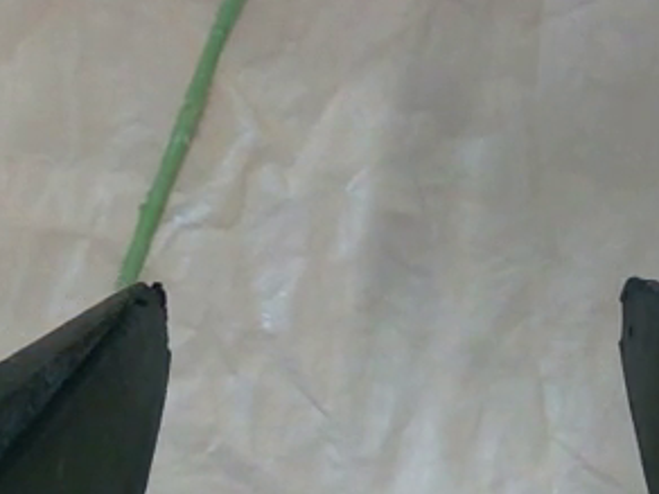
nearest to cam (the spot at (82, 472)|the spot at (391, 269)): The spot at (82, 472)
depth reading for the spot at (346, 28): 11.3 inches
sensor-to-spot at (143, 170) distance: 12.4 inches
depth reading for the spot at (633, 113): 9.7 inches
the spot at (136, 488) distance from lens: 5.4 inches
the spot at (560, 325) distance from lens: 10.6 inches
line length the spot at (633, 113) to the spot at (391, 269): 3.2 inches
estimated 3D distance, the spot at (136, 488) to the spot at (560, 325): 6.3 inches
